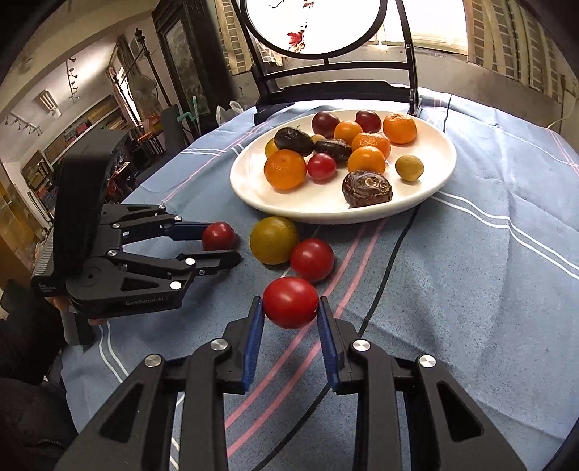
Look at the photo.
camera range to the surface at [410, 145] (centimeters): 23.3
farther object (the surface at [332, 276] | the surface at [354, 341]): surface at [332, 276]
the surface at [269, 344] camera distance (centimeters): 13.8
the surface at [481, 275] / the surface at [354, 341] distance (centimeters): 12.3
